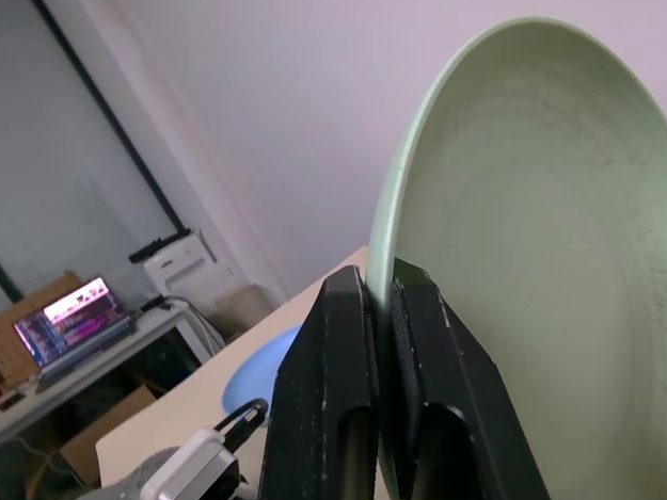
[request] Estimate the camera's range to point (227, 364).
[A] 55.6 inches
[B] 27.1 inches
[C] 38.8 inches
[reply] B
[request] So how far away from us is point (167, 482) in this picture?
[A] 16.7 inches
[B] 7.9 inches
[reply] B
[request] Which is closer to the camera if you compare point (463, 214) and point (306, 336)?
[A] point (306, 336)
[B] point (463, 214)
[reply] A
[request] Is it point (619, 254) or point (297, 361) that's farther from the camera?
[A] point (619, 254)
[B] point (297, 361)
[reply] A
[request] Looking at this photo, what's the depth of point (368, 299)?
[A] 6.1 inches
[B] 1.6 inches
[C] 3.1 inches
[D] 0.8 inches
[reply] C
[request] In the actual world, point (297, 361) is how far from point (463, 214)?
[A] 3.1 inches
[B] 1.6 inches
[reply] A
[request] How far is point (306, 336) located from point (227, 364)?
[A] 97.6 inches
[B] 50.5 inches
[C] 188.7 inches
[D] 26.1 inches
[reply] D
